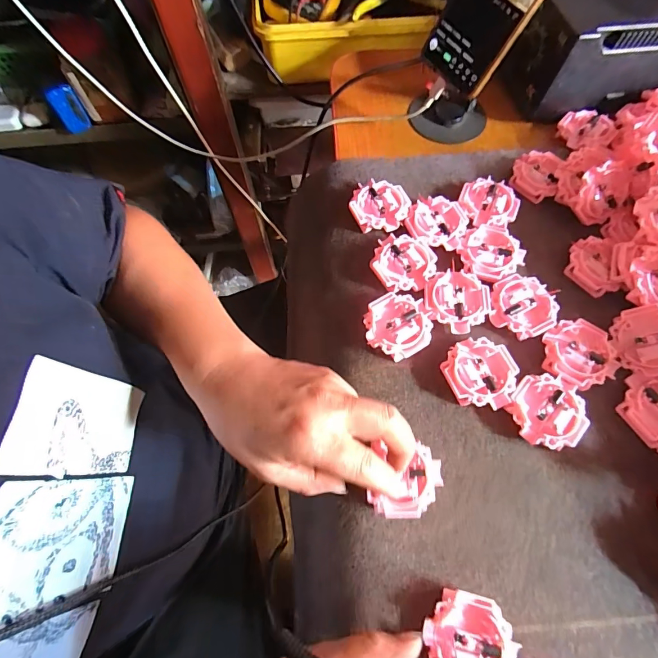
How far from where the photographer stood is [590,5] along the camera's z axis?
364 millimetres

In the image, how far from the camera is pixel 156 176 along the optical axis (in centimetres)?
91.6

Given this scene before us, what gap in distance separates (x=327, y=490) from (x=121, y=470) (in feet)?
0.540

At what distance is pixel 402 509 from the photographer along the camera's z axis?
0.264 meters

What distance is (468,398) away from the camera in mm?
293

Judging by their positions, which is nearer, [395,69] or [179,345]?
[179,345]

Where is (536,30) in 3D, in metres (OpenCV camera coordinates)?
(0.203, -0.292, 0.385)

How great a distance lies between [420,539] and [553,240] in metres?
0.284

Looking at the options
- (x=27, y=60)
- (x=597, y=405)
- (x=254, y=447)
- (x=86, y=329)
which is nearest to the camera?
(x=254, y=447)

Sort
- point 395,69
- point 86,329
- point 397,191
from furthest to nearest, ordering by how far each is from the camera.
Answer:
point 395,69 > point 397,191 > point 86,329

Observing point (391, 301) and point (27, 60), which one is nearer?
point (391, 301)

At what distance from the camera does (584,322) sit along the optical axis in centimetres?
31.5

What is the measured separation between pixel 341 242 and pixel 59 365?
9.38 inches

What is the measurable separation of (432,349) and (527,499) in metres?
0.125

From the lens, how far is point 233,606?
0.442m

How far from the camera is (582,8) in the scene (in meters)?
0.364

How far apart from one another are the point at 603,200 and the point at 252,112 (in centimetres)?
63.3

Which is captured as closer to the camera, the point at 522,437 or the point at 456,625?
the point at 456,625

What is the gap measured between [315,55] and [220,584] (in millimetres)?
665

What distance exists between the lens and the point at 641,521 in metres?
0.271

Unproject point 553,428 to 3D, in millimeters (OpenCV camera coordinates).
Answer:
(162, 71, 283)

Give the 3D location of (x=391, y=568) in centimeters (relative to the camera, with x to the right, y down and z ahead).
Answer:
(4.2, 15.9, 26.1)

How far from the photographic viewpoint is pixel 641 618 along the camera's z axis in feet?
0.827
